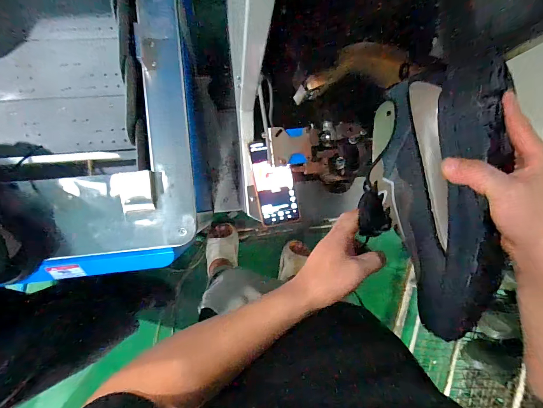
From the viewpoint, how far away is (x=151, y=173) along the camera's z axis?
62.2cm

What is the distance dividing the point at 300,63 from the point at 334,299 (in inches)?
13.26

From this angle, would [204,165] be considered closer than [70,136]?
No

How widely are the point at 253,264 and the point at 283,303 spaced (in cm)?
104.7

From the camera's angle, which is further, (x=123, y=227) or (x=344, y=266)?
(x=123, y=227)

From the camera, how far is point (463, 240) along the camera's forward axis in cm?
31.5

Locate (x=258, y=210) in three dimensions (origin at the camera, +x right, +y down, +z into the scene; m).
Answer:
(-0.026, 0.013, 0.599)

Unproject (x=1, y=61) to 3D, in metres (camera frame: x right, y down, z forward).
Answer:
(-0.586, -0.309, 0.663)

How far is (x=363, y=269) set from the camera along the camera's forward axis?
364 mm

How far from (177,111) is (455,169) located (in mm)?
536

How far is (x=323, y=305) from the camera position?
1.169 ft

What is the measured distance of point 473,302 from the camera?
31.2cm

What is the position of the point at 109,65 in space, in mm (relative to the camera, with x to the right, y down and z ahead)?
(-358, -306, 677)

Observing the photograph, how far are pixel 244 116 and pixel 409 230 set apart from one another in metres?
0.357

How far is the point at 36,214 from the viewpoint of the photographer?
2.231ft

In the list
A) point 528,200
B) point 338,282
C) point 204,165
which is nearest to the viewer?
point 528,200

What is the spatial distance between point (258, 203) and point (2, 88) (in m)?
0.625

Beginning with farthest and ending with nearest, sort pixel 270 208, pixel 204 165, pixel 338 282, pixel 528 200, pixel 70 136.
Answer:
pixel 204 165 → pixel 70 136 → pixel 270 208 → pixel 338 282 → pixel 528 200

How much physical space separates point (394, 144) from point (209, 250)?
1055 mm

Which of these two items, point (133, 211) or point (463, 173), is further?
point (133, 211)

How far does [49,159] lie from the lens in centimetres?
63.2

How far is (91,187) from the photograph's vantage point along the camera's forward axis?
625mm

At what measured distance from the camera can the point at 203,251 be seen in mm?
1295
